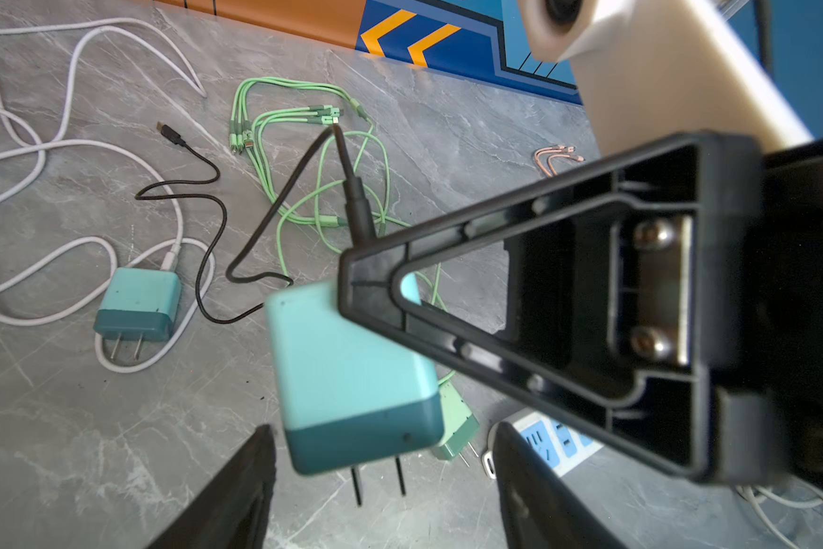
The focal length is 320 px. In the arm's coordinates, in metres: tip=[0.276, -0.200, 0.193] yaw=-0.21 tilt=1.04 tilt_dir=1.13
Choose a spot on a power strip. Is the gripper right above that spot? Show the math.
Power strip: at (565, 447)
Spot straight below the gripper: (388, 439)
Gap right in the picture: about 0.226 m
Gap up in the picture: about 0.002 m
Picture right, in the arm's axes = (cos(yaw), sin(yaw)) = (cos(-0.21), sin(-0.21)) = (0.978, -0.208)
Picture up, in the arm's axes = (-sin(yaw), cos(yaw)) = (0.208, 0.978)
Move = gap right * picture right + gap up * picture up = 0.226 * (0.978, -0.208) + 0.002 * (0.208, 0.978) = (0.221, -0.045) m
Target = tip + move = (0.276, -0.200) + (0.221, -0.045) = (0.497, -0.245) m
Length of the move = sqrt(0.221^2 + (-0.045)^2) = 0.226 m
Lined up (within 0.02 m)? 0.226 >= 0.02, so no
